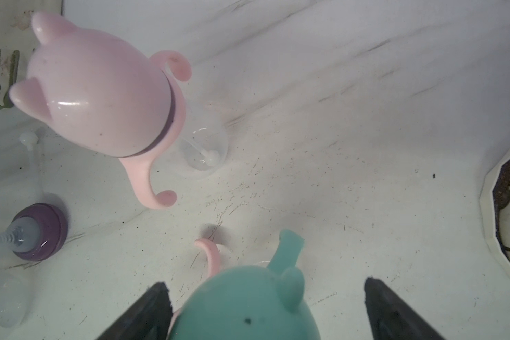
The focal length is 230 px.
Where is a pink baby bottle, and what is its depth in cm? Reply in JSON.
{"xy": [103, 93], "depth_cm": 11.9}
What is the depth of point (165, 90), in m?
0.15
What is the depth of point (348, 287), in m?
0.24
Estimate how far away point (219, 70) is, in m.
0.31
